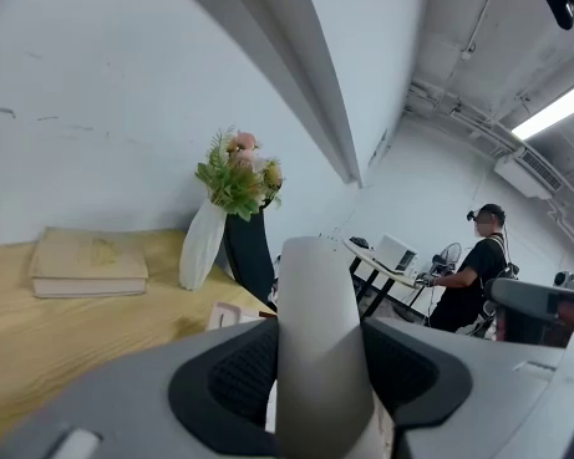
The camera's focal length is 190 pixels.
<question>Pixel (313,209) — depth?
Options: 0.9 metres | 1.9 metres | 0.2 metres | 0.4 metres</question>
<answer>1.9 metres</answer>
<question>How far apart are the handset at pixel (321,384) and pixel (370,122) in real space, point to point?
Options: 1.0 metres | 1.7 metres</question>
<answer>1.7 metres</answer>
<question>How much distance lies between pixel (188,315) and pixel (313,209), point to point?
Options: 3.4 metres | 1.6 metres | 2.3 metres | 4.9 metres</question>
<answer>1.6 metres</answer>
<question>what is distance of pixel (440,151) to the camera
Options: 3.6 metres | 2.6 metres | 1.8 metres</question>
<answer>2.6 metres</answer>
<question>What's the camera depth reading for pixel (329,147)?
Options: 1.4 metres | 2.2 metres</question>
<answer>1.4 metres</answer>
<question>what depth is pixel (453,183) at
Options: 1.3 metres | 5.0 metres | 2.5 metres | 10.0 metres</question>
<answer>2.5 metres</answer>
